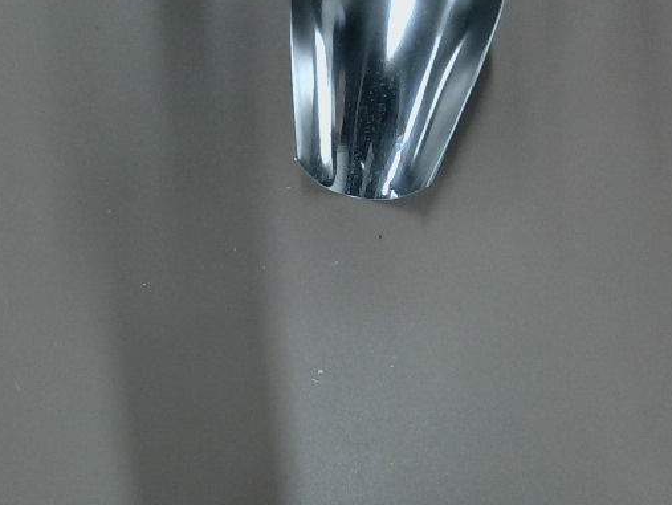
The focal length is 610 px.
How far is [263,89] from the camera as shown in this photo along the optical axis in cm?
32.3

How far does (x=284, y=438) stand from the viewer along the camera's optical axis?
33.8cm

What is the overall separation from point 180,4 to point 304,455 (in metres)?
0.25

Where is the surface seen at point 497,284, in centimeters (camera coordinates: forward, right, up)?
(32.8, 8.5, -1.7)

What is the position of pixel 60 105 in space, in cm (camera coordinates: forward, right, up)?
(32.6, -14.9, 8.0)

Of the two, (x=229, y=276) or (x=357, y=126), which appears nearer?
(x=357, y=126)

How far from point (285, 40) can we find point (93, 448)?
24.9cm

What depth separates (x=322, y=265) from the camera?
12.99 inches

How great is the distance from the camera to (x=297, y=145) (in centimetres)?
31.0

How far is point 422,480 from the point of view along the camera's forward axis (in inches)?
13.29

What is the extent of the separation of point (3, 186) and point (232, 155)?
129mm

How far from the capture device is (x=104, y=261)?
33.3 centimetres

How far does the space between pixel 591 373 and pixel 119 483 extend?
10.52 inches

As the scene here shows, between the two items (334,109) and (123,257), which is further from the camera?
(123,257)

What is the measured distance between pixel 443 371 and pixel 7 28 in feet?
0.98

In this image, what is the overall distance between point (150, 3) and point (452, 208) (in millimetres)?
193

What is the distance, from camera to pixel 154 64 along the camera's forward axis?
324mm

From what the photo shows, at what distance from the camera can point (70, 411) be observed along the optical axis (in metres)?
0.34

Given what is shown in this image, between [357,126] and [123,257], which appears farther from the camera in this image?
[123,257]

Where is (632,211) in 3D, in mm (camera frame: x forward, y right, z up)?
(323, 153, 21)

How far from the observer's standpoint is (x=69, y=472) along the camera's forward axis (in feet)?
1.12
